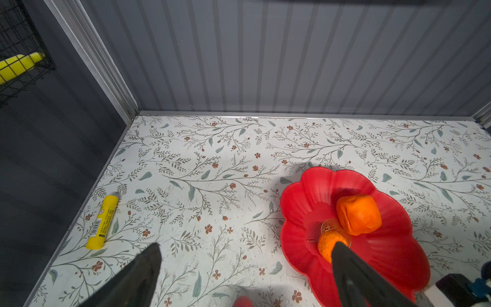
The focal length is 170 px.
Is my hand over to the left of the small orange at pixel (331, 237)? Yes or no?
Yes
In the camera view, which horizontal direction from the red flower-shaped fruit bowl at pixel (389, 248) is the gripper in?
Left
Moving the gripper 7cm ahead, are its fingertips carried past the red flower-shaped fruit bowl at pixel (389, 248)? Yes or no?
No
